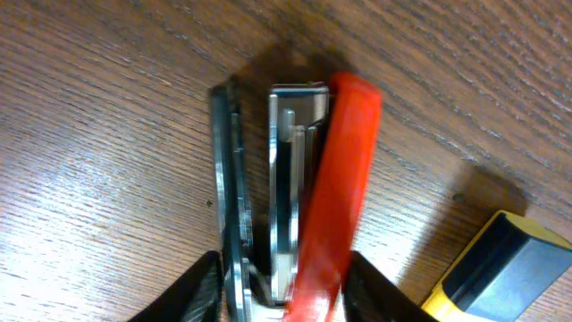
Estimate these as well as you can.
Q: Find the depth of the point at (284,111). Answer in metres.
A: Approximately 0.073 m.
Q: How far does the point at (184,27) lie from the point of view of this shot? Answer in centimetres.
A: Approximately 7.6 cm.
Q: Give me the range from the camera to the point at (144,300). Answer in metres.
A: Approximately 0.112 m.
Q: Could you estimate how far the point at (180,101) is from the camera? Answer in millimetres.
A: Approximately 84 mm.
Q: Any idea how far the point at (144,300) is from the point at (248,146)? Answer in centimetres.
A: Approximately 7.7 cm.
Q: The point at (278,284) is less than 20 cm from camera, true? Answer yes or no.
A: Yes.
